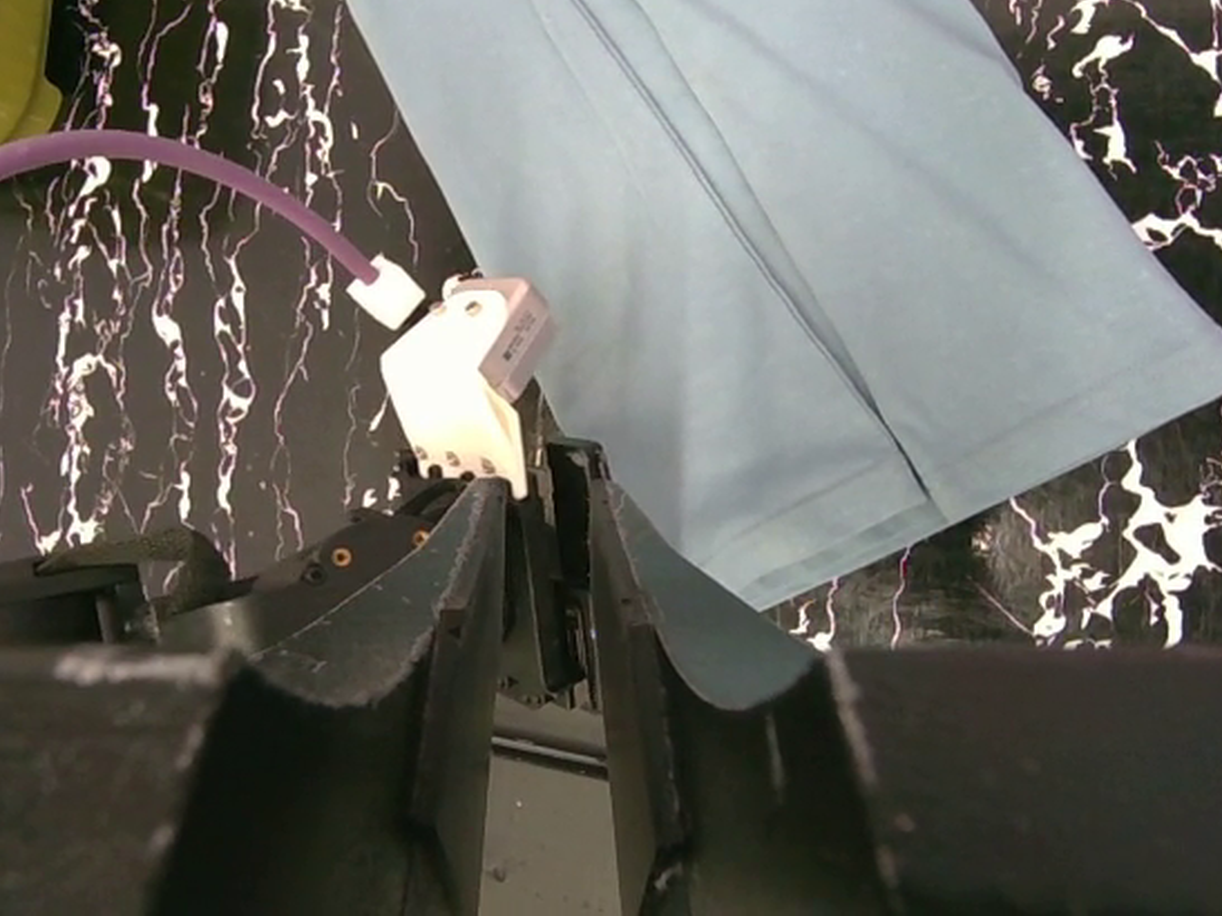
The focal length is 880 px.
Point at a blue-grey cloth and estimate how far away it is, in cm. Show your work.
Location: (707, 99)
Edges: (478, 257), (970, 7)
Apparent span = sqrt((970 - 478)^2 + (257 - 7)^2) = 552 px
Actual span ≈ 25.5 cm
Distance = focal length * actual span / apparent span = 880 * 25.5 / 552 = 40.7 cm
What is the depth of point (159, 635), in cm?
21.9
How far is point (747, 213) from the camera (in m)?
0.41
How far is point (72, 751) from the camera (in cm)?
3.2
